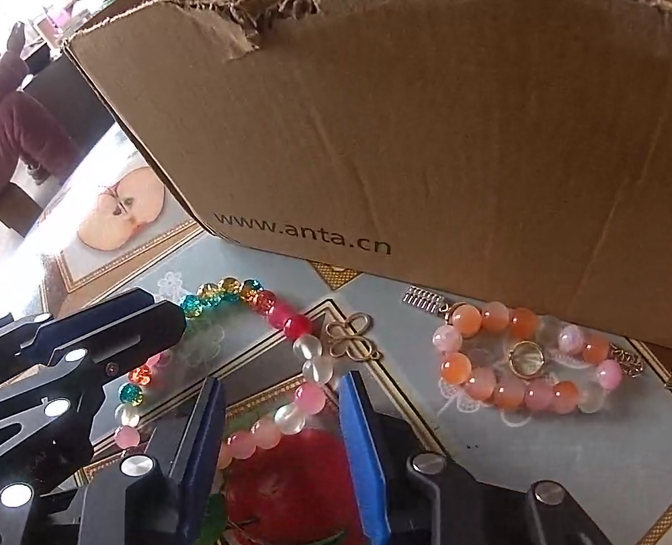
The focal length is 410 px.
How far from the camera would you say the spot at 158,264 is (inches)? Leave out the unit. 7.9
How far from the camera would you say the spot at 196,101 is (inches)? Leave out the unit. 4.4
How far from the camera would you say the spot at 113,6 is (inches)? Leave out the unit. 4.4
How far from the camera would you say the spot at 132,235 is (inches)? Leave out the unit. 8.7
How far from the camera would you say the spot at 285,166 is (inches)? Leave out the unit. 5.0
How far from the camera would you say the spot at 587,343 is (inches)? Leave out the unit. 4.9
